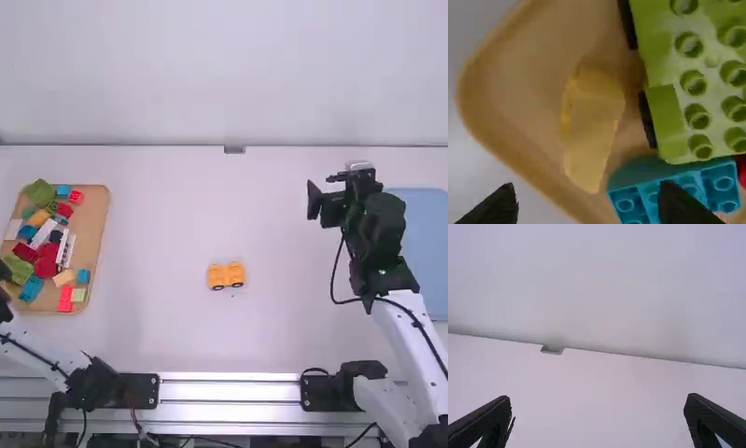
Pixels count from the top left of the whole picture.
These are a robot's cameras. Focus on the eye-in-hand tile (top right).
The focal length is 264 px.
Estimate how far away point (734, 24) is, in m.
0.093
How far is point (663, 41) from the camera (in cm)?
9.6
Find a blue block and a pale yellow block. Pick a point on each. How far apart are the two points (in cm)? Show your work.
Blue block: at (642, 200), depth ≈ 13.9 cm
Pale yellow block: at (595, 125), depth ≈ 10.7 cm
Gap across the image ≈ 5.0 cm
Depth gap = 13.9 - 10.7 = 3.2 cm
Total distance = √(gap across the image² + depth gap²) = √(5.0² + 3.2²) = 5.9 cm
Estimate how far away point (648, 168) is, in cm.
13.9
